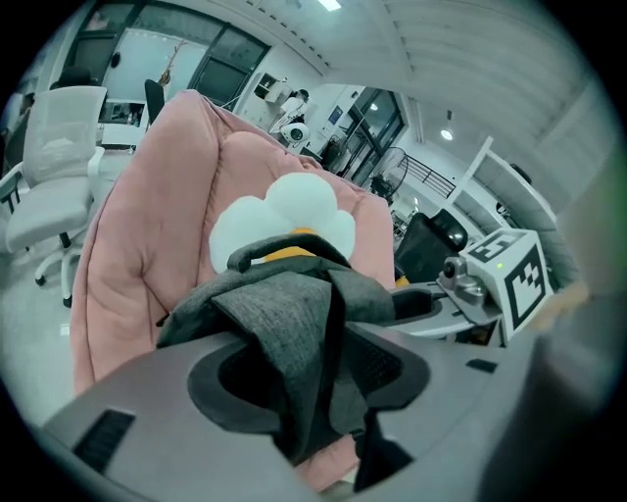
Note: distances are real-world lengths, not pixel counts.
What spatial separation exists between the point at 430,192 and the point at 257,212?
7624 millimetres

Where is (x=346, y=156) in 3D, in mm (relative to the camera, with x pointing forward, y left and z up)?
(4019, -1035, 2875)

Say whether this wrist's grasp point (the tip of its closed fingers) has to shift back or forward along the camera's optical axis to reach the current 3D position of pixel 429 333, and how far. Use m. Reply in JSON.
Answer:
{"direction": "back", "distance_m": 0.022}

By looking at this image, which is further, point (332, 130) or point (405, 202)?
point (405, 202)

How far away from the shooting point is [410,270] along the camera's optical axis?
3.148 feet

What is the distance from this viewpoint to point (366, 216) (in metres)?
0.439

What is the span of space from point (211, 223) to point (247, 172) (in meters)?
0.119

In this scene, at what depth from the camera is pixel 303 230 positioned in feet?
0.987

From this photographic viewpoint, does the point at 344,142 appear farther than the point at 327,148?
Yes

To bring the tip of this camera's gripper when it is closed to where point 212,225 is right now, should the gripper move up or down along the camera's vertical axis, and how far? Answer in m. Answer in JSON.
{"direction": "up", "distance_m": 0.099}

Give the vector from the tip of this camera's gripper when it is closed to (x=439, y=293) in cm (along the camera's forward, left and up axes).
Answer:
(2.7, -13.9, 0.3)

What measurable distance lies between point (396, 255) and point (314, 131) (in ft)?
12.132

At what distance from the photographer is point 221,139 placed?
8.65 inches

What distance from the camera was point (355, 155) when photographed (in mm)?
4637

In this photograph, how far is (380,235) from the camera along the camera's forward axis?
17.02 inches

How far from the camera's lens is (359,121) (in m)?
3.687

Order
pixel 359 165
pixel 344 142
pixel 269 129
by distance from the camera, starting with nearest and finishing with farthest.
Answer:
1. pixel 269 129
2. pixel 344 142
3. pixel 359 165

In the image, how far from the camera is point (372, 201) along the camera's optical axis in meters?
0.454

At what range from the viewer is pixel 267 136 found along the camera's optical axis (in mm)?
278

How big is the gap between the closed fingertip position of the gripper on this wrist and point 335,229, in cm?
25.7

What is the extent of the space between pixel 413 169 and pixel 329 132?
179.31 inches

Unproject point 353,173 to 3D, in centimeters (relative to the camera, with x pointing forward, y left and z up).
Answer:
(524.5, -157.8, 299.9)

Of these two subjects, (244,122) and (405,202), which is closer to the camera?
(244,122)

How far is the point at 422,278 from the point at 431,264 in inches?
5.06

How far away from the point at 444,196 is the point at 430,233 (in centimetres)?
674.9

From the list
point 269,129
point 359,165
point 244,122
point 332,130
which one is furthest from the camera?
point 359,165

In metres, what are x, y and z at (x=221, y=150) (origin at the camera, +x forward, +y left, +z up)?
(0.226, 0.174, 0.192)
